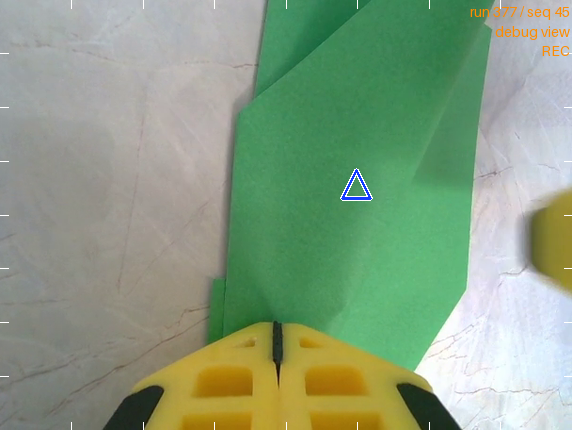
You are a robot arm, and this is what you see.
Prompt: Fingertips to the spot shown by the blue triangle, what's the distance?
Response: 4.6 cm

